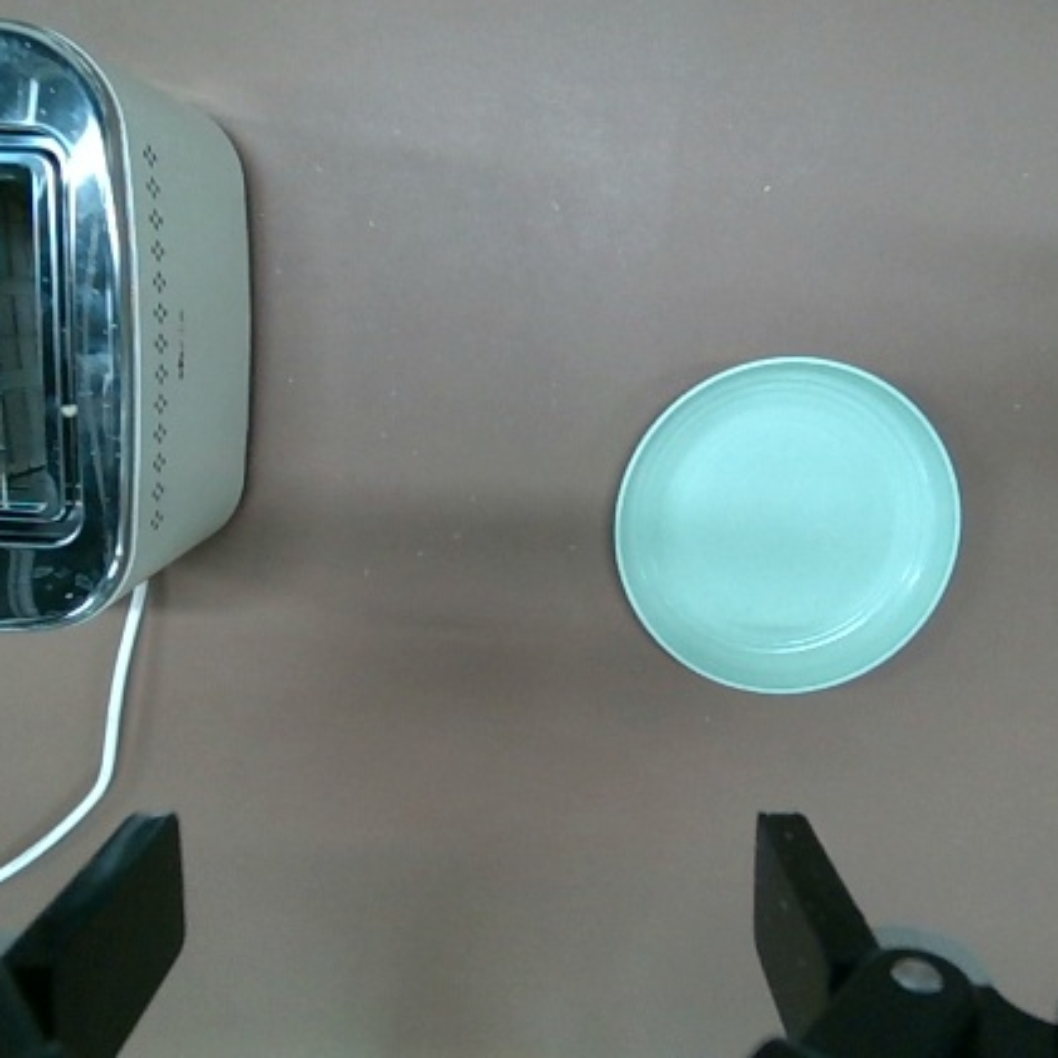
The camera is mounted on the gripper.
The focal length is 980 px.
- For a person standing where the camera is and facing the same way, which hand, left or right, is nearer to the toaster?
- Left
- If the robot turned its wrist camera as little as possible so that the blue plate at (x=790, y=498) just slipped out of view, would it turn left or right?
- Left
